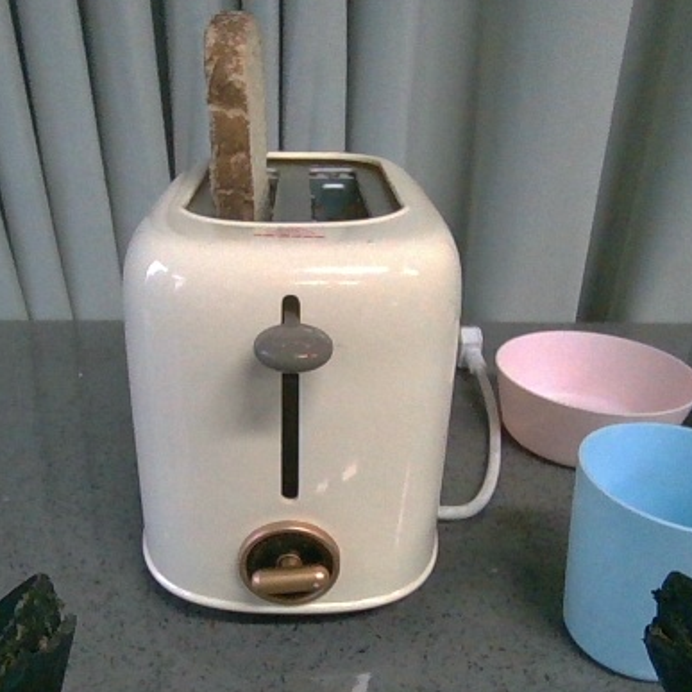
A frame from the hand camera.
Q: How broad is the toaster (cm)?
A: 11.9cm, roughly.
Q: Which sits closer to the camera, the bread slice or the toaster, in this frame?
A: Pretty sure it's the toaster.
